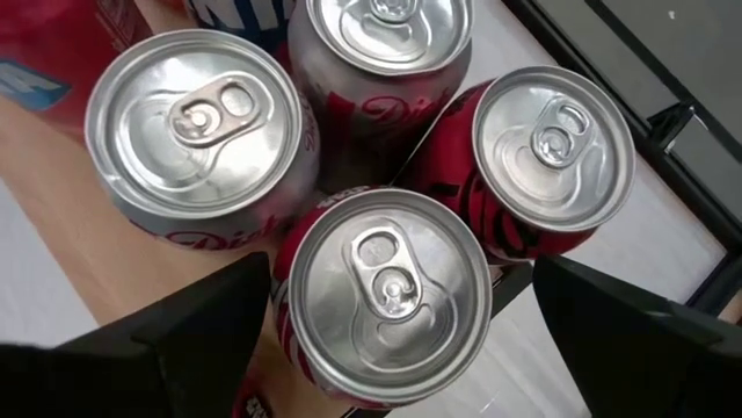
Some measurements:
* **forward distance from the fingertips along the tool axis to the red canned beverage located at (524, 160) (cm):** 0.5
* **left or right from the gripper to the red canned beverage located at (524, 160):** right
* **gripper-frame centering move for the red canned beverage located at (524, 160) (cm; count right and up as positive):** [3.2, 3.2]
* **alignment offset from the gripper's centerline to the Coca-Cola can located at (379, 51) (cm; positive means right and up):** [-0.8, 6.0]
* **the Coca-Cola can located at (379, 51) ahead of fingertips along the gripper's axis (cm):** 1.7
